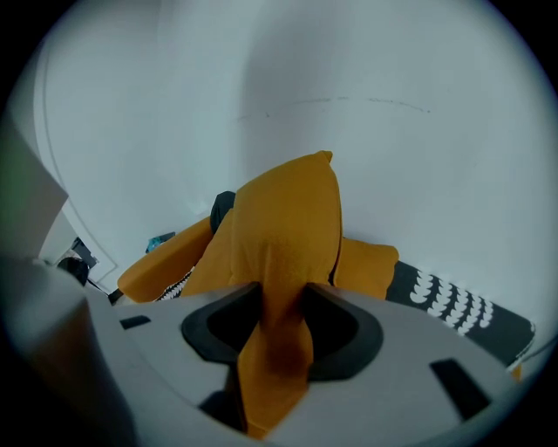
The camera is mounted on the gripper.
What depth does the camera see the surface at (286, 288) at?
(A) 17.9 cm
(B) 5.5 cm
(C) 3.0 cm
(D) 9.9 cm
D
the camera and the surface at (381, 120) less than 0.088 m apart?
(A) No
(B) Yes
A
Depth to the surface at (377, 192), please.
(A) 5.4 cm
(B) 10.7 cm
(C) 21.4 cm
C
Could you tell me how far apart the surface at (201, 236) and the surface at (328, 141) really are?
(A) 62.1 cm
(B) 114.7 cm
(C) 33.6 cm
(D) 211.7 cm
A
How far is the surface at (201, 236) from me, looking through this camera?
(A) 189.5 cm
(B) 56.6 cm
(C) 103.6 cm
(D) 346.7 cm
B
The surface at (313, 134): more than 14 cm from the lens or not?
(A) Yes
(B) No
A
